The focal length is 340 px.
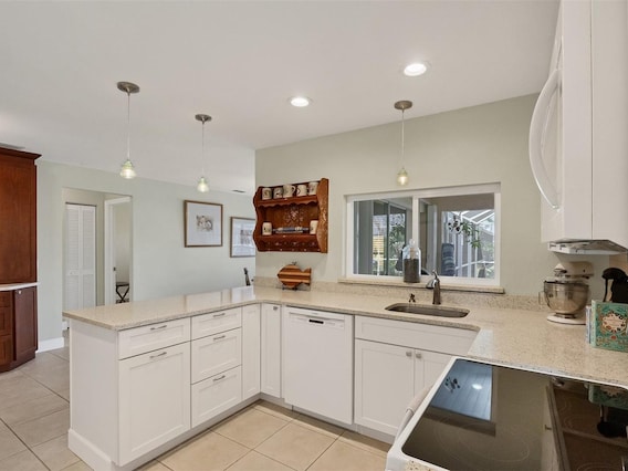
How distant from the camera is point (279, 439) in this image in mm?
2340

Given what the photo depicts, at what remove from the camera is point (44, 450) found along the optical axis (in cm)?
222

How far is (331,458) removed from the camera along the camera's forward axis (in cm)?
214

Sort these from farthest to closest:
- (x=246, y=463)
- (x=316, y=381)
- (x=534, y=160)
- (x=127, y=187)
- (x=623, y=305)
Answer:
(x=127, y=187)
(x=316, y=381)
(x=246, y=463)
(x=623, y=305)
(x=534, y=160)

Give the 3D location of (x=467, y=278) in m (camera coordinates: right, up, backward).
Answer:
(1.20, -0.33, -2.67)

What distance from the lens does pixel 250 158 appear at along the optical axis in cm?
416

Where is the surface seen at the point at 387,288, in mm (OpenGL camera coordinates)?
(623, -445, -2890)

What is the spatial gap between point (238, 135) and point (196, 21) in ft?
5.60

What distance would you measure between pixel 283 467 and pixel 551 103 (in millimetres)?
2244

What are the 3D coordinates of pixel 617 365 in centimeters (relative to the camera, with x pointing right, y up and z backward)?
(110, -47, -123)

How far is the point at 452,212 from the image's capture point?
2761 millimetres

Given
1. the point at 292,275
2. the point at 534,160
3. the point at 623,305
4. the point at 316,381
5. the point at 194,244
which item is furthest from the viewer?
the point at 194,244

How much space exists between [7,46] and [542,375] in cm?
289

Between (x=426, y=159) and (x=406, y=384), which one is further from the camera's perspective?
(x=426, y=159)

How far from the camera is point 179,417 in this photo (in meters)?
2.21

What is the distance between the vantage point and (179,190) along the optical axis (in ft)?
18.8

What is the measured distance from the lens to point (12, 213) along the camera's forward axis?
3612 millimetres

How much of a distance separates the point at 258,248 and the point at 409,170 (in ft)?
5.84

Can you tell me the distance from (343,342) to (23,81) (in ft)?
8.79

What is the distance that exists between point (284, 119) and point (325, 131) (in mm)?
445

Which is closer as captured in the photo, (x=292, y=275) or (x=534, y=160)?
(x=534, y=160)

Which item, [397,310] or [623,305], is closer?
[623,305]

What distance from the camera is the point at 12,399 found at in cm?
294
